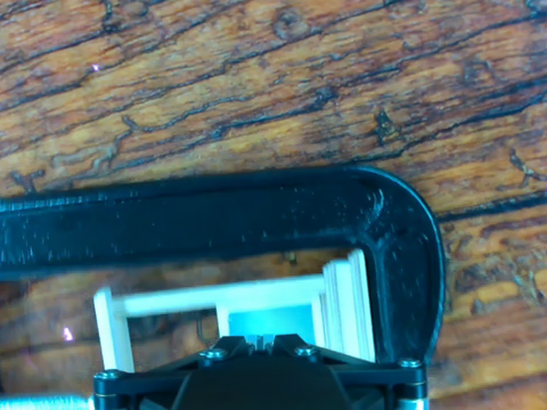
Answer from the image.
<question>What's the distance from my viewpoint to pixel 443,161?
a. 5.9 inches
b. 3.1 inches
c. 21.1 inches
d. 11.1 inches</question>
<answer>d</answer>
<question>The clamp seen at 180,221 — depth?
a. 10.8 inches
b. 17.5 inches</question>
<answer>a</answer>
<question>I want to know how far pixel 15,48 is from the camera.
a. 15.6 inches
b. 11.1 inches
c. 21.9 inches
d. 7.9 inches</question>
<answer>b</answer>
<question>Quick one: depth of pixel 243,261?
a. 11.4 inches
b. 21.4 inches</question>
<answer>a</answer>
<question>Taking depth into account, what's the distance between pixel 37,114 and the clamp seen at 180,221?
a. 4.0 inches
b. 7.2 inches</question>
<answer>a</answer>
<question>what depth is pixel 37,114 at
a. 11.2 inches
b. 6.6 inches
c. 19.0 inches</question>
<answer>a</answer>
